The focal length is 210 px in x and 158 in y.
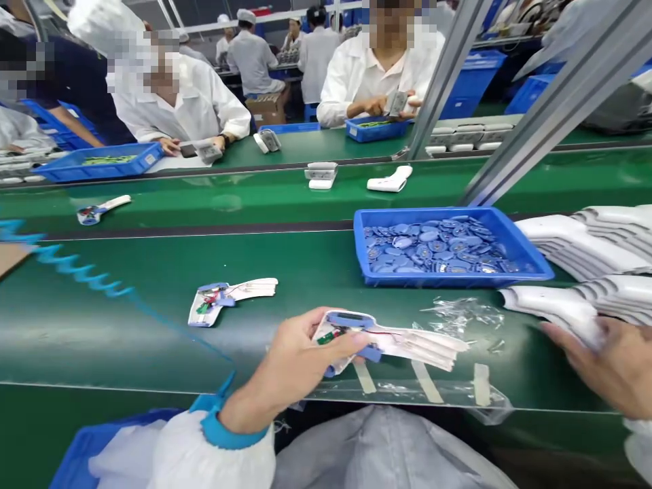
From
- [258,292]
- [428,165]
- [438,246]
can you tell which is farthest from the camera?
[428,165]

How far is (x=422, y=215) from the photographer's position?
1.398 feet

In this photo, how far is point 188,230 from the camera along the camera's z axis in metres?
0.565

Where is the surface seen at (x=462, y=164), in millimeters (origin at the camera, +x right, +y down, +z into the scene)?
(403, -319, 677)

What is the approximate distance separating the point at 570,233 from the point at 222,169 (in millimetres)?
861

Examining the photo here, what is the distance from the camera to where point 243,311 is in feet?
1.142

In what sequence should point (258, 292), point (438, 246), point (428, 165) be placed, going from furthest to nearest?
1. point (428, 165)
2. point (438, 246)
3. point (258, 292)

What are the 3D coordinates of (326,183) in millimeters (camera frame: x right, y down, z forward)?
(-2, -223, 582)

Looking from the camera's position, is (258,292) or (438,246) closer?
(258,292)

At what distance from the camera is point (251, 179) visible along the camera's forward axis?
1.208m

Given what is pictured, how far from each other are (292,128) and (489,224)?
155.7cm

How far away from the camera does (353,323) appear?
0.747 ft

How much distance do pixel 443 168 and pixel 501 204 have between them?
48.9 cm

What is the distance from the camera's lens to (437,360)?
0.228 metres

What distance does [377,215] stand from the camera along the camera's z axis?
420mm

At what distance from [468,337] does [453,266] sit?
5.20 inches

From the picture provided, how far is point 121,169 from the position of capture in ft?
2.139

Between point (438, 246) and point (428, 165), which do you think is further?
point (428, 165)

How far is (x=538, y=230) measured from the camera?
0.373 metres

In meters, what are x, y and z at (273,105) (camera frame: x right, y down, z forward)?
(-0.613, -2.117, 2.331)

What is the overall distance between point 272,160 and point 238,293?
70.3cm

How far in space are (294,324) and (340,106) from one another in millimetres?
1075
